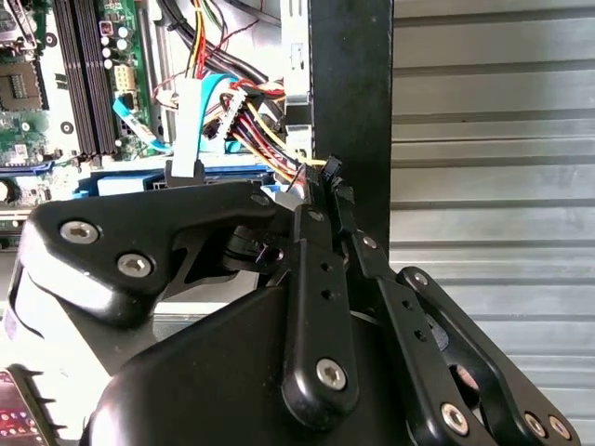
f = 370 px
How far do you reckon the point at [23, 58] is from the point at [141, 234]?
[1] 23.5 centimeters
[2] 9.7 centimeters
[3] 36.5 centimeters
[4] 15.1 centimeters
[3] 36.5 centimeters
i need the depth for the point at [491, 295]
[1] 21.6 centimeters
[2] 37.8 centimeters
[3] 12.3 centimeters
[2] 37.8 centimeters
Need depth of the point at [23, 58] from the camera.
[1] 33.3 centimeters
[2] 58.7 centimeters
[1] 33.3 centimeters
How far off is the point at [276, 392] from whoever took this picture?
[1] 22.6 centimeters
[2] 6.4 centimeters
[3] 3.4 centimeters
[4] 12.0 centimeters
[2] 6.4 centimeters
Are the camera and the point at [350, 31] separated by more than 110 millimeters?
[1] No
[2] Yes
[2] Yes
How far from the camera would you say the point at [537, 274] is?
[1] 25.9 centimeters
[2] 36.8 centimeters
[2] 36.8 centimeters
